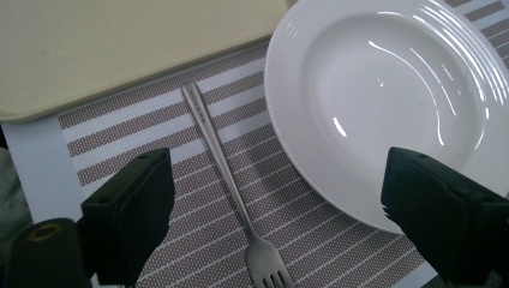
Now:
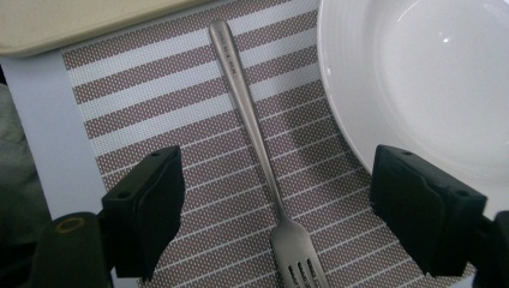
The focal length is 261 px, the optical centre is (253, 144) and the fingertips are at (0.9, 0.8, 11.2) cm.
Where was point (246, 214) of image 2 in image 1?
[223, 237]
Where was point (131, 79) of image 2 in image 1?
[118, 133]
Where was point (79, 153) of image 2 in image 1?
[72, 198]
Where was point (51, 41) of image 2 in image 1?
[49, 107]
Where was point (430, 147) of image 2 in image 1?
[364, 167]
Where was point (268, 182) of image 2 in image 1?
[239, 208]
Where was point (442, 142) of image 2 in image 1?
[373, 163]
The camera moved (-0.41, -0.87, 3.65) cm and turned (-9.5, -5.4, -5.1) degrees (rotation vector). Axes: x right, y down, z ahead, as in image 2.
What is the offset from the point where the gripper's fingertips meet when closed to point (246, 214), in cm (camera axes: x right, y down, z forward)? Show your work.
Same point in image 1: (223, 237)
Lens distortion: small
Corrected for the turn = (223, 237) rotated by (9.5, 5.4, 5.1) degrees = (243, 188)
Parallax in y = 188 - 214 = -26 px
Pixels from centre = 188 - 144 = 44 px
Depth = (focal length * move down - pixels from centre * move ahead) / parallax = (261 * (-0.87) - 44 * 3.65) / (-26) = (-227.07 - 160.6) / (-26) = -387.67 / (-26) = 14.9 cm
Right of the camera = (x - centre x) * depth / focal length = (246 - 253) * 14.9 / 261 = -0.4 cm
Down from the camera = (y - centre y) * depth / focal length = (214 - 144) * 14.9 / 261 = 4.0 cm
From the fingertips = (right, down, depth) - fingertips = (-0.4, 4.0, 14.9) - (0.9, 0.8, 11.2) = (-1.3, 3.2, 3.7) cm
Is that point where the fingertips would close? no
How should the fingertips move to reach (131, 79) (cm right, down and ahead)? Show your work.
Same point in image 1: (118, 133)
Lens distortion: small
Corrected for the turn = (118, 133) rotated by (9.5, 5.4, 5.1) degrees = (148, 80)
Parallax in x = 148 - 131 = 17 px
Pixels from centre = 148 - 253 = -105 px
Depth = (focal length * move right - pixels from centre * move ahead) / parallax = (261 * (-0.41) - (-105) * 3.65) / 17 = (-107.01 - (-383.25)) / 17 = 276.24 / 17 = 16.2 cm
Right of the camera = (x - centre x) * depth / focal length = (131 - 253) * 16.2 / 261 = -7.6 cm
Down from the camera = (y - centre y) * depth / focal length = (79 - 144) * 16.2 / 261 = -4.0 cm
From the fingertips = (right, down, depth) - fingertips = (-7.6, -4.0, 16.2) - (0.9, 0.8, 11.2) = (-8.5, -4.8, 5.0) cm
Is that point where the fingertips would close? no
